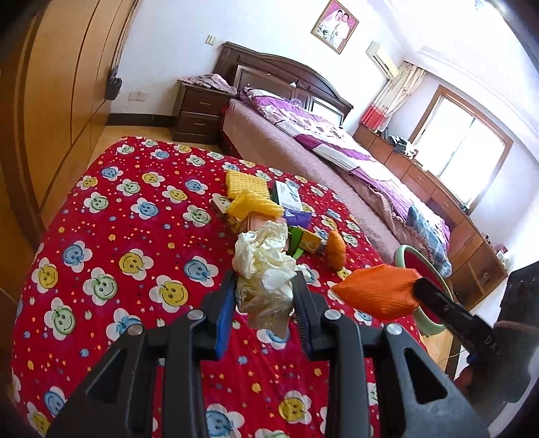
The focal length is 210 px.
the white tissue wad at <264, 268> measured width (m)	0.027
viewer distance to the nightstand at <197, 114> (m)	1.487
